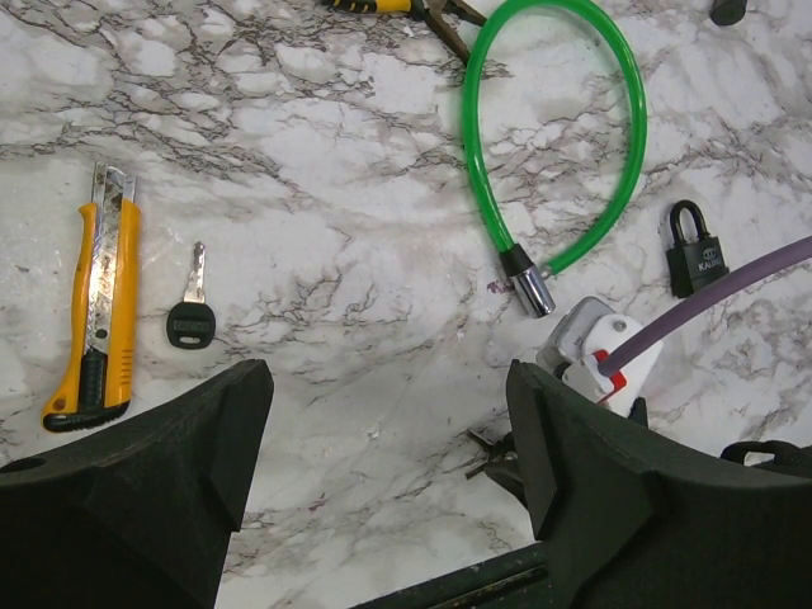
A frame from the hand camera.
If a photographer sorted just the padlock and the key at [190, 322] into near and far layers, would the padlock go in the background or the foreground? the background
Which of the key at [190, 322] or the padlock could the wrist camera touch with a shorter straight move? the key
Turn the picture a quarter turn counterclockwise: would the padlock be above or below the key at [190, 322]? above
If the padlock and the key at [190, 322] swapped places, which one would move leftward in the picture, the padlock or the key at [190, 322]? the padlock
